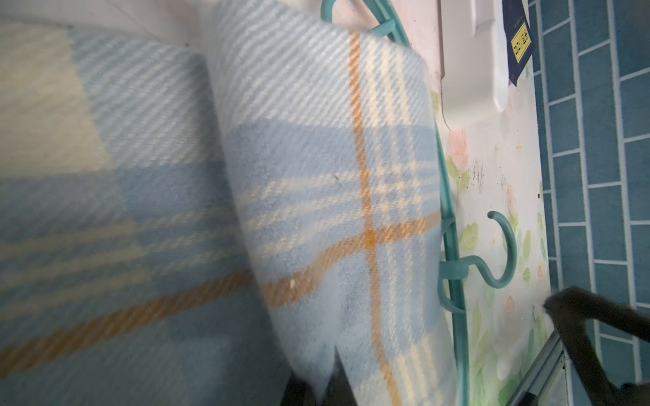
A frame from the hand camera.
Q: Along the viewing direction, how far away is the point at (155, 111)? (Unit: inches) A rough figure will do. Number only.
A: 3
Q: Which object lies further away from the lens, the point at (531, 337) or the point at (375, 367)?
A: point at (531, 337)
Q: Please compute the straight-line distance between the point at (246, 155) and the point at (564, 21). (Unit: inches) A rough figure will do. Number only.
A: 26
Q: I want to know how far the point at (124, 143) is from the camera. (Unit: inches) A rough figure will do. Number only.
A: 3
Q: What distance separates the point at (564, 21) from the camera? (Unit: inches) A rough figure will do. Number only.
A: 16
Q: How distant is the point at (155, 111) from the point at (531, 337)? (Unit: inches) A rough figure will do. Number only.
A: 21
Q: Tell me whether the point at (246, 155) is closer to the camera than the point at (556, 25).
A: Yes.
